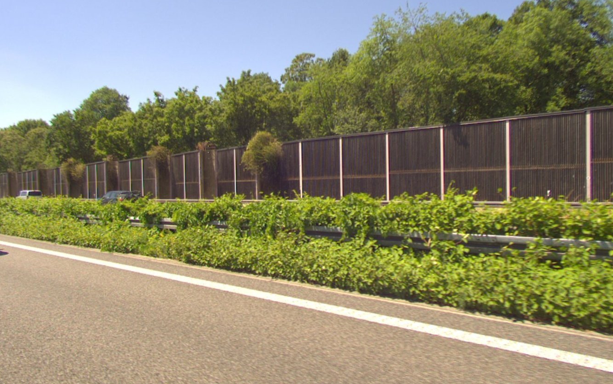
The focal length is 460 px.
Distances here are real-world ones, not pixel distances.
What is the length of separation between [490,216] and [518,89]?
3426 cm

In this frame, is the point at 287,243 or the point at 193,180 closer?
the point at 287,243

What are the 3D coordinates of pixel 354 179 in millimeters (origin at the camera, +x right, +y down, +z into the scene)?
(3430, -873, 33303)

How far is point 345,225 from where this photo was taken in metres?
8.58

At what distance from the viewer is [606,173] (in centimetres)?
2301

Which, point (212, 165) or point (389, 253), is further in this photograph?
point (212, 165)

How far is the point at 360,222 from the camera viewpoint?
8.45 metres

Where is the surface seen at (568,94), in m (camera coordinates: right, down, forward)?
(23.33, -8.42, 40.77)

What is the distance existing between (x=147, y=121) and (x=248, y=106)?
16.6 metres

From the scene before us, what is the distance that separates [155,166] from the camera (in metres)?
49.8

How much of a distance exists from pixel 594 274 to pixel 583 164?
849 inches

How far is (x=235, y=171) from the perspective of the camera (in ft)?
138

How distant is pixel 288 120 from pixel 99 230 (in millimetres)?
30519

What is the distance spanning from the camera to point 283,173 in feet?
127

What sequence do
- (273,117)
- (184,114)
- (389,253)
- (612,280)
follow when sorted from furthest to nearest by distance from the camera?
(184,114) → (273,117) → (389,253) → (612,280)

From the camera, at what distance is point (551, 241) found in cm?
610

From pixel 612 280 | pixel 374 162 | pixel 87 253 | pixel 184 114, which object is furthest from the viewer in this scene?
pixel 184 114

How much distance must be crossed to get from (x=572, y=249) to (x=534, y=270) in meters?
0.81

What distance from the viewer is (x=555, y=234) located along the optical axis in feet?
20.9

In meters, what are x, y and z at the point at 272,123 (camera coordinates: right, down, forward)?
(-3.10, -6.11, 42.10)

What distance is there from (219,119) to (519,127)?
2652 centimetres

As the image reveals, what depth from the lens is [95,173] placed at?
61.1m

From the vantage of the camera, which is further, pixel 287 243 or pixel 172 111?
pixel 172 111
